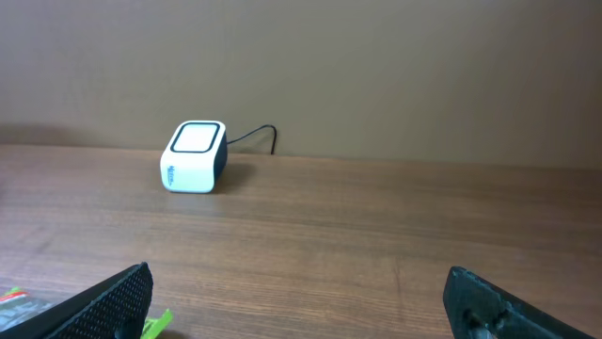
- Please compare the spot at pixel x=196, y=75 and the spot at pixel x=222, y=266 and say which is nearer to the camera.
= spot at pixel x=222, y=266
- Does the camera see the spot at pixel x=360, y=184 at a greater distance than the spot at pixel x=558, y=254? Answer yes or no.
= Yes.
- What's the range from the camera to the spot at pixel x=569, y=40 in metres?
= 0.492
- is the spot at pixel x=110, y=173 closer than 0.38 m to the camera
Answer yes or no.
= No.
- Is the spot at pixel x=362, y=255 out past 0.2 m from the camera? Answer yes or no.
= Yes.
